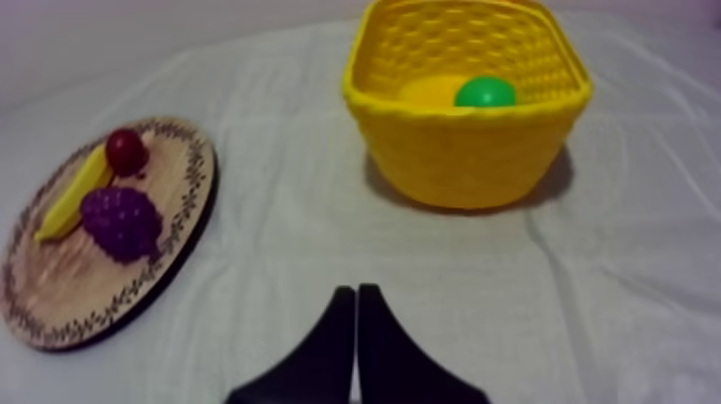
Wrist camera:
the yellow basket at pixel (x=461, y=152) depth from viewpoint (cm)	27
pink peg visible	No.
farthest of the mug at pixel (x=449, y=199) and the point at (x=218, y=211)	Can't see any mug.
